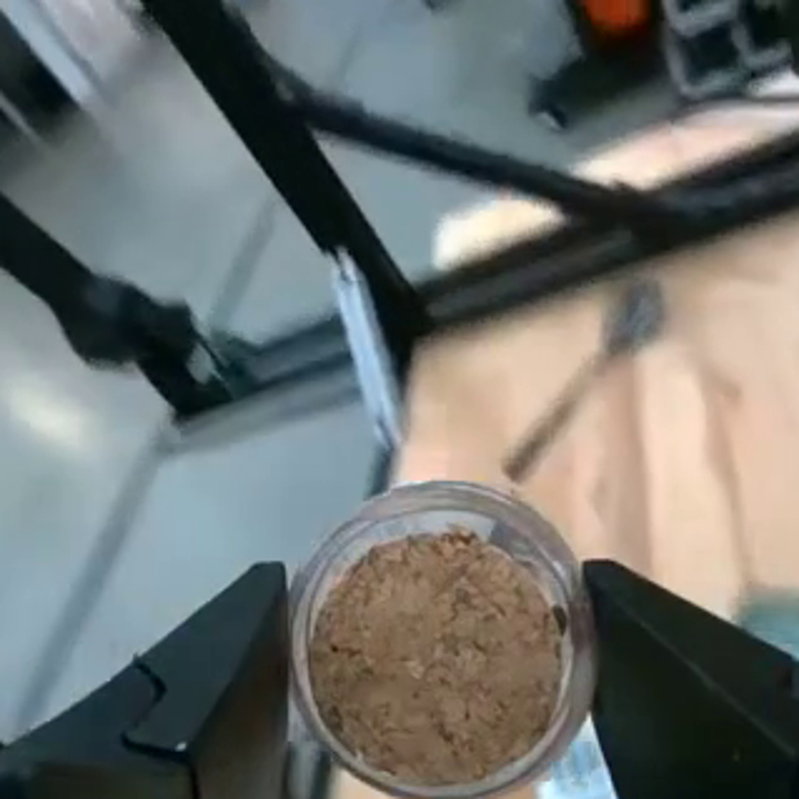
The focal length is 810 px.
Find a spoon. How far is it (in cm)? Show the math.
Location: (632, 324)
Edges: (503, 465), (660, 289)
Size in the image = √((660 - 503)² + (465 - 289)²) = 236 px
Real size ≈ 16.7 cm
Distance from the camera = focal length × real size / size in the image = 810 × 16.7 / 236 = 57.3 cm
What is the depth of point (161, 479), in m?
2.49
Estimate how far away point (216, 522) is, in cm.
216.6
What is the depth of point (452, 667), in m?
0.09
